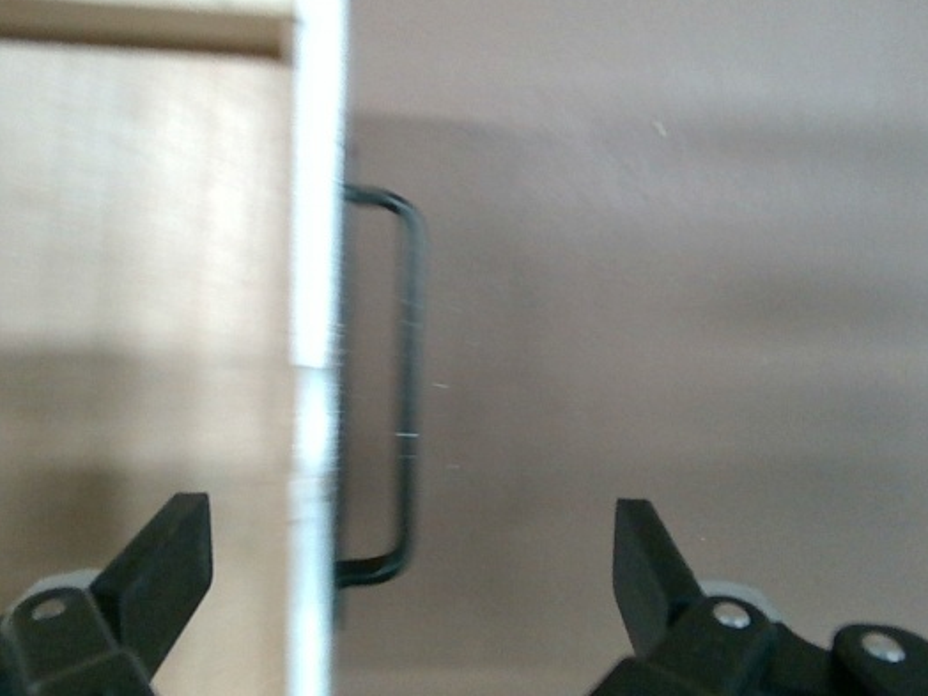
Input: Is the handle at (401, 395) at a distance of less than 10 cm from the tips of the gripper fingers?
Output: no
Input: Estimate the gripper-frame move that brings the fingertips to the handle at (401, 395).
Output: 2.5 cm to the left, 3.5 cm down, 26.5 cm forward
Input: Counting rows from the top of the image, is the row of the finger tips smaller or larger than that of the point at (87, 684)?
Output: smaller
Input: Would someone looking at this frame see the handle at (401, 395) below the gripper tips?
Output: no
